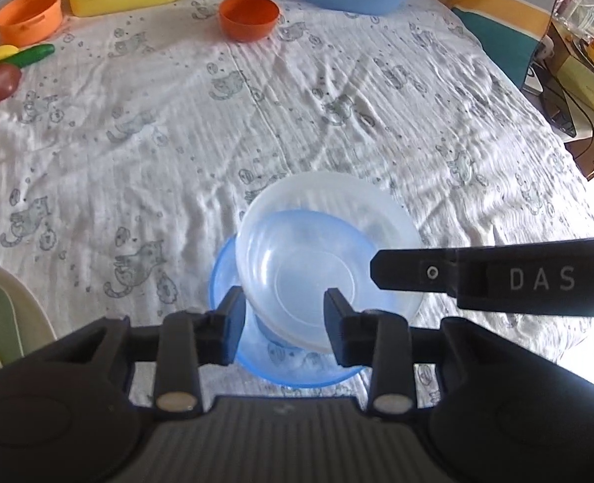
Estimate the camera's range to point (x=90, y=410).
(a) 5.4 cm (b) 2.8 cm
a

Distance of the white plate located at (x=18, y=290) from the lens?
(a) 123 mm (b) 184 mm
b

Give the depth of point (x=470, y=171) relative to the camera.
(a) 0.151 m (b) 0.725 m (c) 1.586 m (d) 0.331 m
d

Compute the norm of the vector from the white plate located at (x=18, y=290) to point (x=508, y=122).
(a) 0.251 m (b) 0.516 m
b

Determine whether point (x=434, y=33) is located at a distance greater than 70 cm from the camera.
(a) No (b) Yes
a

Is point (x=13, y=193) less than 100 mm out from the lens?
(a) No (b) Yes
a

